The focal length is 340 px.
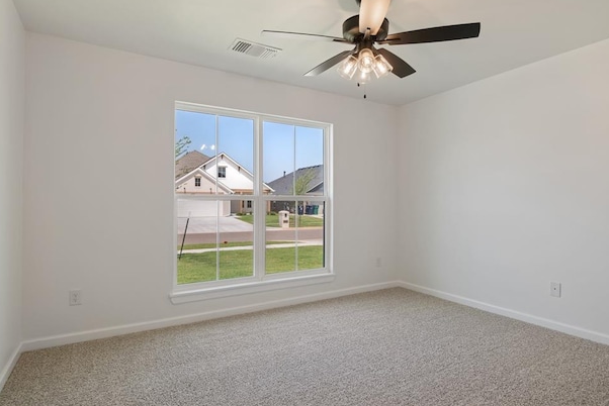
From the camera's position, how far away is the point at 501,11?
2324 millimetres

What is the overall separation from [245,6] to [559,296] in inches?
138

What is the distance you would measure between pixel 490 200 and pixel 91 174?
381 cm

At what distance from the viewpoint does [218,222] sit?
3536mm

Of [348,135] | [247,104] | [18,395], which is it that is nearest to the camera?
[18,395]

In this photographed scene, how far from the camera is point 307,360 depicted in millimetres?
2508

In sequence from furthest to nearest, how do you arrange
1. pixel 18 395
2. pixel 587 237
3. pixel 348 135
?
pixel 348 135 → pixel 587 237 → pixel 18 395

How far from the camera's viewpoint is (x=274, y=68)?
3.35 metres

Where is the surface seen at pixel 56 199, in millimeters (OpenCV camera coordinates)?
(-1969, -29, 2742)

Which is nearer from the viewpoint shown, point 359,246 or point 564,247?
point 564,247

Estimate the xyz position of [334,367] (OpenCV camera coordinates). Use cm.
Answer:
(21, 114, 240)

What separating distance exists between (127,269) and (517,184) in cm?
372

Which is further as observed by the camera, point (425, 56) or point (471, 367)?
point (425, 56)

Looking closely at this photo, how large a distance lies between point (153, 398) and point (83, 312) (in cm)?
125

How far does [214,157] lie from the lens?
3560 millimetres

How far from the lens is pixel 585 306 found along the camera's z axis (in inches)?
114

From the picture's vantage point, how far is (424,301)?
3968 millimetres

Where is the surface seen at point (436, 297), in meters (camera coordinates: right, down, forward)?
(1.59, 1.13, 4.14)

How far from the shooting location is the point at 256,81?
3.64 metres

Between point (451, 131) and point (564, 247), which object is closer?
point (564, 247)

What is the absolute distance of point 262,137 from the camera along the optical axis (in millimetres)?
3804

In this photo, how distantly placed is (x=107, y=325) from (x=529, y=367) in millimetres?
3258

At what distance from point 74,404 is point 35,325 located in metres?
1.06
